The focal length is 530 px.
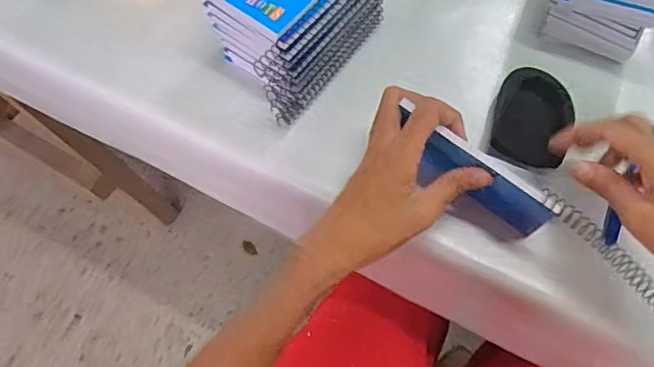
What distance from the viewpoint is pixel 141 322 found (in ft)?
3.79

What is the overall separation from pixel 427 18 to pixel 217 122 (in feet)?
0.73

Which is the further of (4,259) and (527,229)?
(4,259)

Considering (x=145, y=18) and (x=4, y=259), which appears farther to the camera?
(x=4, y=259)

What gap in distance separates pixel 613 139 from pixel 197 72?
34.9 cm

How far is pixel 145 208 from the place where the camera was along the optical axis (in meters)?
1.17

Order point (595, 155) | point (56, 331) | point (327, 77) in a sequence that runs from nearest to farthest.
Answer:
point (595, 155) → point (327, 77) → point (56, 331)

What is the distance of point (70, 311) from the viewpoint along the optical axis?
3.789ft

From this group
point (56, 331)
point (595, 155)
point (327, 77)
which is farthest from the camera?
point (56, 331)

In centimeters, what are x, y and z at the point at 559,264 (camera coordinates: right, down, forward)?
(17.7, 6.1, 40.2)

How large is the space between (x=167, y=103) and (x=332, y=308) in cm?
28.7

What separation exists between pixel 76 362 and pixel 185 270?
268mm

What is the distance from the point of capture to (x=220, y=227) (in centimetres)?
119.0

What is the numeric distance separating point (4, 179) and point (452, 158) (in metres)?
1.15

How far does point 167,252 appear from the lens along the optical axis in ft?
3.90

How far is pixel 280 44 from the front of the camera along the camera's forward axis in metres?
0.39

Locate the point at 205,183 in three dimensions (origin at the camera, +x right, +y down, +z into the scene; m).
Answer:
(-0.112, -0.001, 0.502)

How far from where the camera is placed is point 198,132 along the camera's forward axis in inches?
19.46

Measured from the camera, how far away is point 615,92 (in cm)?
46.6

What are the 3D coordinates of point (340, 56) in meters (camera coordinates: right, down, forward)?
(0.013, -0.114, 0.468)

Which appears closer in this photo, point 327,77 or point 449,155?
point 449,155

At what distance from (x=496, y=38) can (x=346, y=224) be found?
0.26 meters

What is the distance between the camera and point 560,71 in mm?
476
